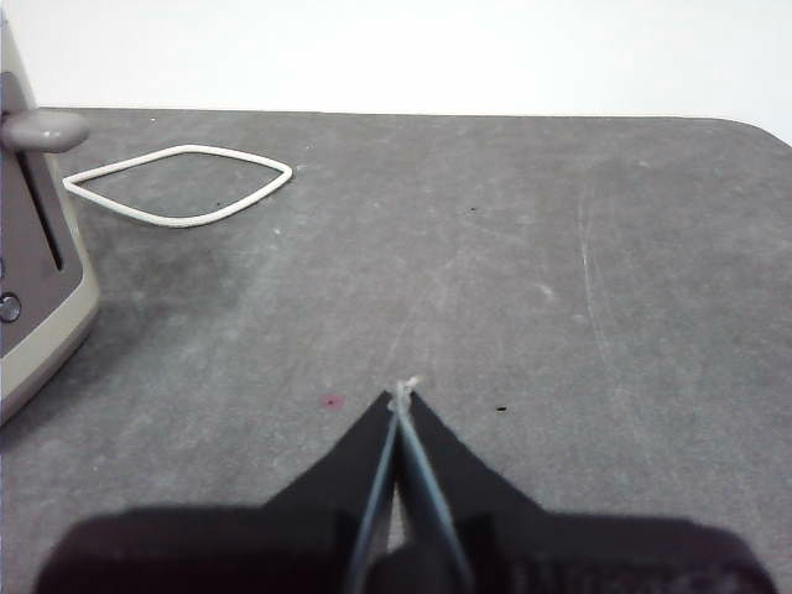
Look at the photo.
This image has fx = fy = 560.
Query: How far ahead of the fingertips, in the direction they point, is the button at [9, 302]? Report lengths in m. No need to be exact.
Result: Around 0.12 m forward.
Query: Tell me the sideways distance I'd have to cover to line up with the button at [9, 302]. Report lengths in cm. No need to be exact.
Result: For the button at [9, 302]: 18 cm left.
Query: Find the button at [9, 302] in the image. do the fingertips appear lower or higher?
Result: The fingertips are lower in the image.
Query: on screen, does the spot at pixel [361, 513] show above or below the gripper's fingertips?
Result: In the camera image, the spot at pixel [361, 513] is below the gripper's fingertips.
